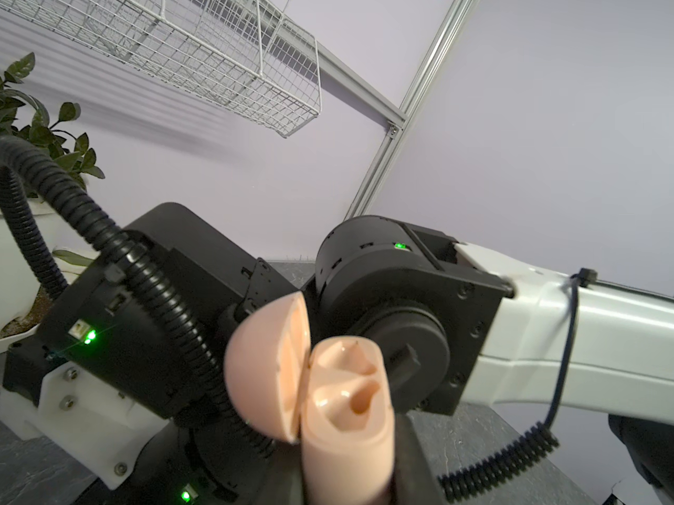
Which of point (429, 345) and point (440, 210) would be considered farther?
point (440, 210)

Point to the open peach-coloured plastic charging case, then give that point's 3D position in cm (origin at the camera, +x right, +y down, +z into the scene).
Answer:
(341,407), at (0.1, 3.1, 7.7)

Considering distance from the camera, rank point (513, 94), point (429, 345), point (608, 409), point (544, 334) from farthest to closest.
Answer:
point (513, 94) > point (608, 409) > point (544, 334) > point (429, 345)

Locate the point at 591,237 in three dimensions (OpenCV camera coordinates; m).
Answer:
(0.487, -0.027, 0.671)

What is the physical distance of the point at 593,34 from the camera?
67.3 cm

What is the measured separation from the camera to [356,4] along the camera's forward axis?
605 millimetres

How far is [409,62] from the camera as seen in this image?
31.28 inches

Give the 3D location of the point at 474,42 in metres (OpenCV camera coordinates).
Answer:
(0.321, -0.459, 0.803)

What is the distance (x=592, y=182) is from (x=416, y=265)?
72.4cm

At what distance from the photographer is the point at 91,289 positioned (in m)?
0.119

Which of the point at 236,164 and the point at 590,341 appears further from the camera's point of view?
the point at 236,164

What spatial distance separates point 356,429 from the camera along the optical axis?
0.073 meters

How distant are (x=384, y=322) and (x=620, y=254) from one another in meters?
0.730

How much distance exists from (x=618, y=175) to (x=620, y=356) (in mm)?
663

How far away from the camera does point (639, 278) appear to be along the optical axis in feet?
2.069

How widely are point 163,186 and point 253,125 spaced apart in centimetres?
17.7

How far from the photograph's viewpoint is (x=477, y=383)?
0.455ft

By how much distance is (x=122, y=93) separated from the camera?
17.74 inches
